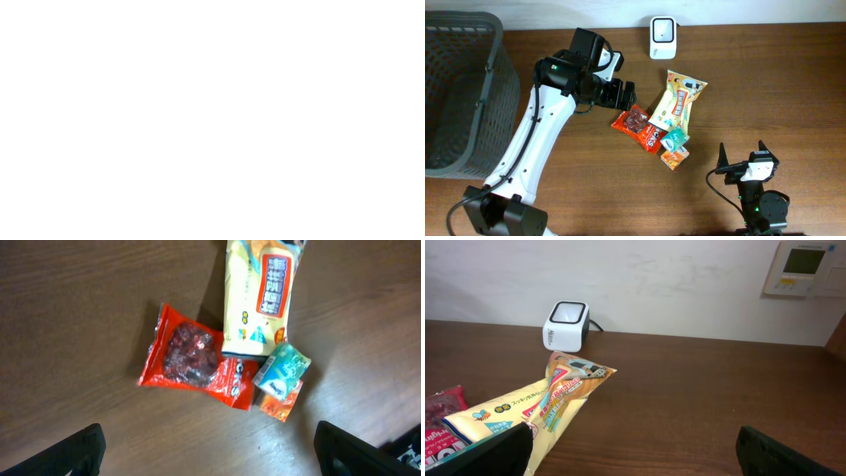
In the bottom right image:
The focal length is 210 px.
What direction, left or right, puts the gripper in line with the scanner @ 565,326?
Left.
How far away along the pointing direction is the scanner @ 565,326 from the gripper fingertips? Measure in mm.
~391 mm.
